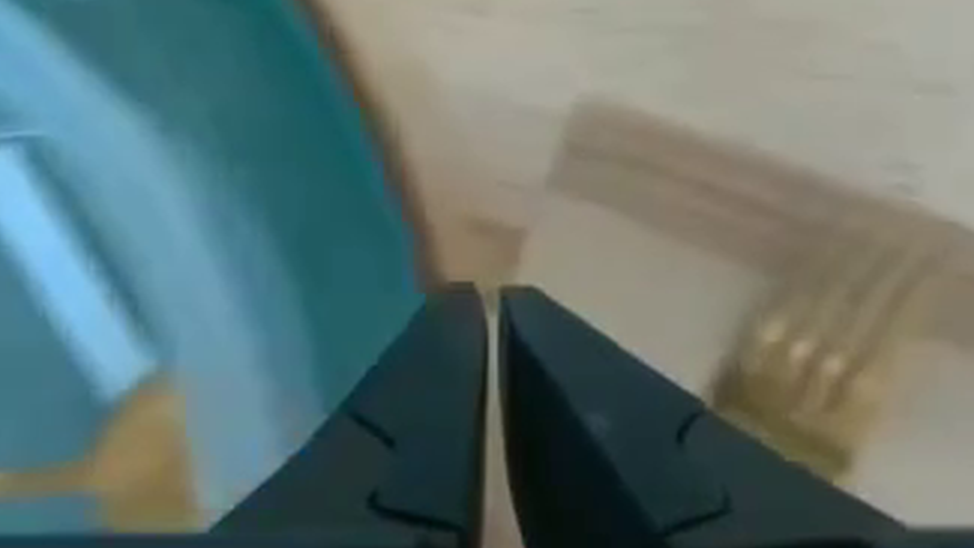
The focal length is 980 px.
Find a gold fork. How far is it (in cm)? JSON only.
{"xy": [801, 381], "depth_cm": 16.2}
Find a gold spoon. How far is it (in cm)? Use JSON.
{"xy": [136, 465], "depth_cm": 18.2}
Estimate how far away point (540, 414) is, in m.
0.087
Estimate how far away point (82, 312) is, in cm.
18.7
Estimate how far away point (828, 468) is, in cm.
16.1
